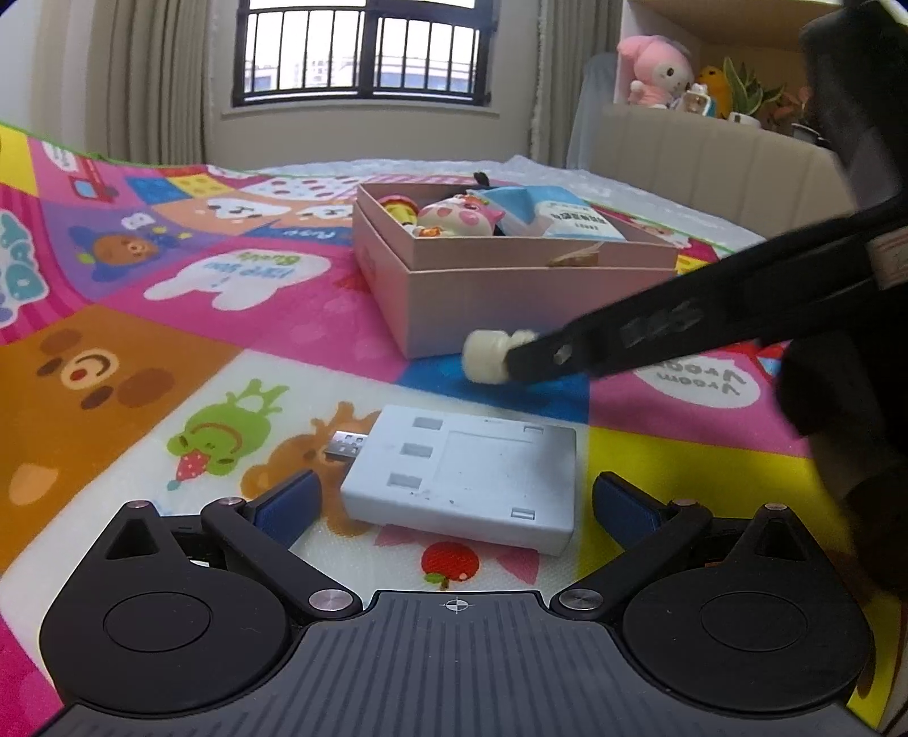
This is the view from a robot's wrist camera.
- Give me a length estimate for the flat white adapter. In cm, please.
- Best guess, 7.4 cm.
